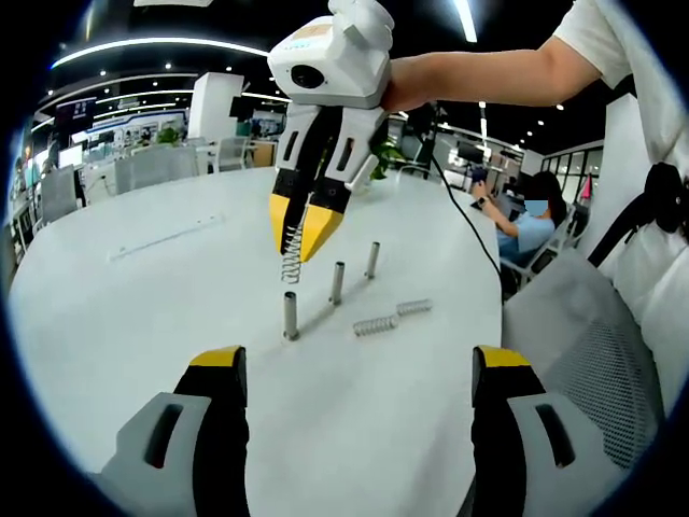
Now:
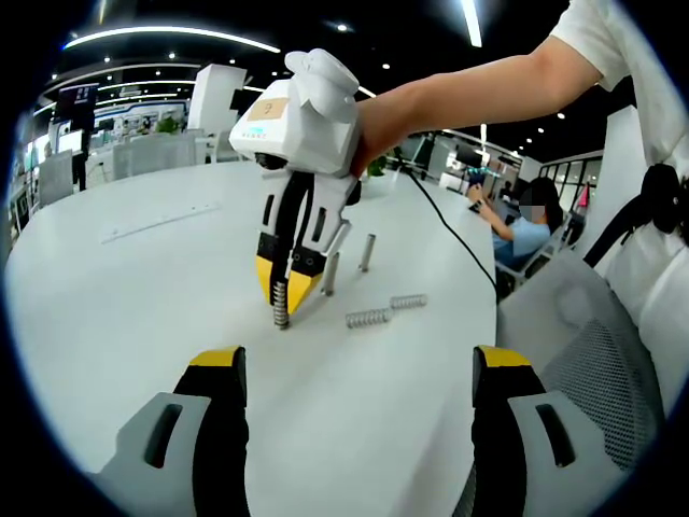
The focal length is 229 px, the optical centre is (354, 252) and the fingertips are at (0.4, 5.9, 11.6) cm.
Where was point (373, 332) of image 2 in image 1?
[379, 340]
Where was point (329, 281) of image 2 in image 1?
[337, 291]
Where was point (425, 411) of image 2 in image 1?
[429, 415]
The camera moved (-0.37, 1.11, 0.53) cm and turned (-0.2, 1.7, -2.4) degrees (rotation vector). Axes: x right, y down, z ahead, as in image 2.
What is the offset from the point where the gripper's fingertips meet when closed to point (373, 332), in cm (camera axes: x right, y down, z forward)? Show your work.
Match in image 1: (379, 340)
Lens distortion: small
Without the rotation = (379, 340) rotated by (0.2, -1.7, 2.4) degrees = (368, 340)
Parallax in y = 340 - 332 = 8 px, too small to triangulate
Depth by eye ~ 24.0 cm
Right of the camera ~ 2.1 cm
Down from the camera ~ 8.9 cm
From the fingertips = (right, down, depth) - fingertips = (2.1, 8.9, 24.0) - (0.4, 5.9, 11.6) = (1.7, 3.0, 12.4) cm
Is that point where the fingertips would close? no
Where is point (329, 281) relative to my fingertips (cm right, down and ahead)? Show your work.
Match in image 1: (337, 291)
Lens distortion: small
Without the rotation = (337, 291) rotated by (0.2, -1.7, 2.4) degrees = (329, 289)
Parallax in y = 289 - 281 = 8 px, too small to triangulate
Depth by eye ~ 27.1 cm
Right of the camera = (x - centre x) * depth / focal length = (329 - 354) * 27.1 / 229 = -3.0 cm
Down from the camera = (y - centre y) * depth / focal length = (281 - 252) * 27.1 / 229 = 3.4 cm
From the fingertips = (right, down, depth) - fingertips = (-3.0, 3.4, 27.1) - (0.4, 5.9, 11.6) = (-3.4, -2.5, 15.5) cm
Is that point where the fingertips would close? no
